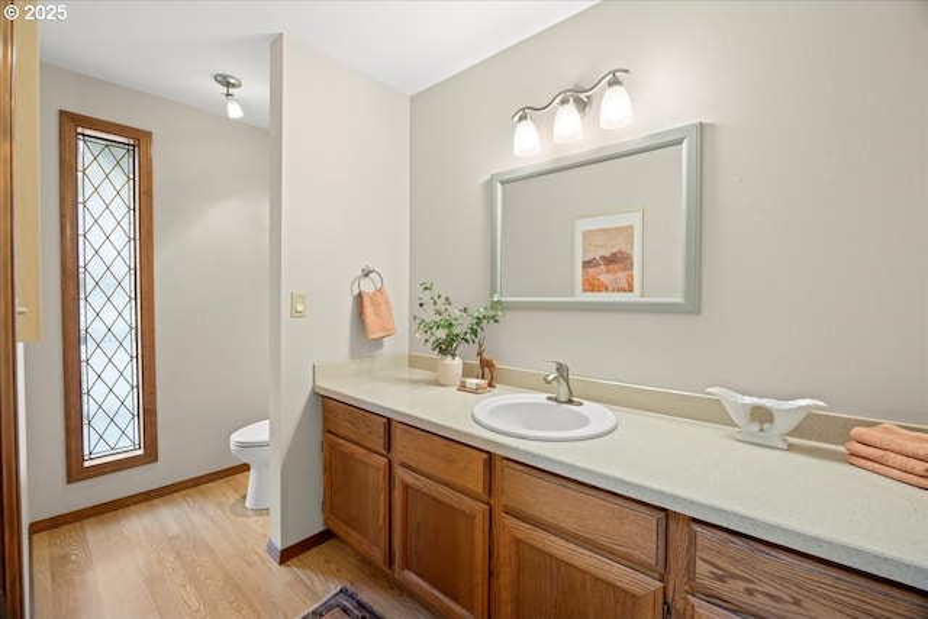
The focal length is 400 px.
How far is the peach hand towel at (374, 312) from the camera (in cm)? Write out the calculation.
Opposite edges: (372, 289), (381, 339)
Actual size ≈ 26.3 cm
Size in the image = √((381 − 372)² + (339 − 289)²) = 51 px
Depth = focal length × actual size ÷ size in the image = 400 × 26.3 ÷ 51 = 206.3 cm
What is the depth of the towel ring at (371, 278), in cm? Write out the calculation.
Opposite edges: (351, 283), (383, 283)
Actual size ≈ 17.7 cm
Size in the image = 383 − 351 = 32 px
Depth = focal length × actual size ÷ size in the image = 400 × 17.7 ÷ 32 = 221.2 cm
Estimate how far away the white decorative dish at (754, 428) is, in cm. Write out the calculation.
Opposite edges: (706, 392), (827, 407)
Actual size ≈ 34.5 cm
Size in the image = √((827 − 706)² + (407 − 392)²) = 122 px
Depth = focal length × actual size ÷ size in the image = 400 × 34.5 ÷ 122 = 113.1 cm
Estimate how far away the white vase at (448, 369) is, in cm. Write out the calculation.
Opposite edges: (449, 356), (449, 387)
Actual size ≈ 14.4 cm
Size in the image = 387 − 356 = 31 px
Depth = focal length × actual size ÷ size in the image = 400 × 14.4 ÷ 31 = 185.8 cm
